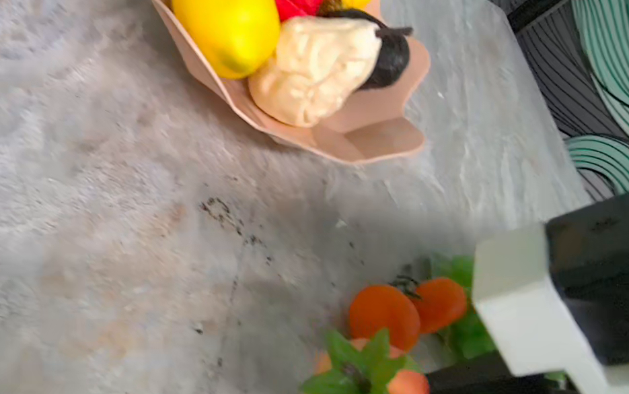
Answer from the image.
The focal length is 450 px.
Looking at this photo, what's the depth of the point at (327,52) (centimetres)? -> 28.6
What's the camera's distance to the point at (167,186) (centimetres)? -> 25.6
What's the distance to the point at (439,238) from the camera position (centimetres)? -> 43.1
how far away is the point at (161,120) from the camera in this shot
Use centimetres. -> 27.3
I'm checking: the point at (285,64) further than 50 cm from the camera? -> no
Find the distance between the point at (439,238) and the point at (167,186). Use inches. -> 10.4
